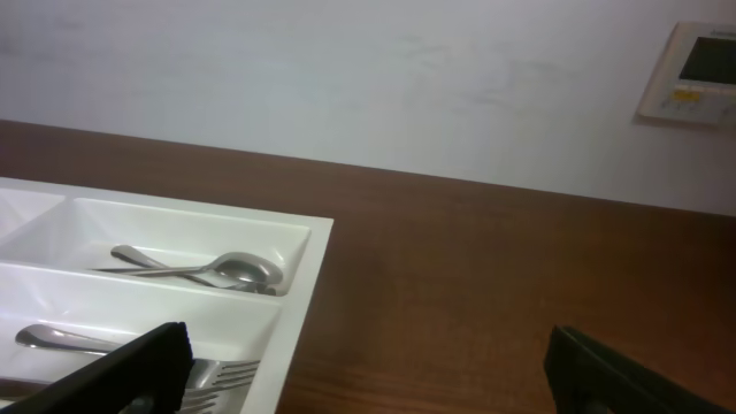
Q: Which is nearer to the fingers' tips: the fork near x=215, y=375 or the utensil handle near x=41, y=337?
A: The fork.
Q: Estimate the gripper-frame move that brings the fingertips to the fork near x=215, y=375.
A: 4.2 inches left; 5.9 inches down; 4.6 inches forward.
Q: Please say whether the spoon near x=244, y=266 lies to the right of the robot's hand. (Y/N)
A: N.
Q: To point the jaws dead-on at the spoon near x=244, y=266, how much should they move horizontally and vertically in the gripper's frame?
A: 4.6 inches left; 5.2 inches down.
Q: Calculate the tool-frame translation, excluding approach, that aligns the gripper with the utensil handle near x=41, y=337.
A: 9.7 inches left; 5.4 inches down.
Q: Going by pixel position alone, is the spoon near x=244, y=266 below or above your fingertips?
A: Above.
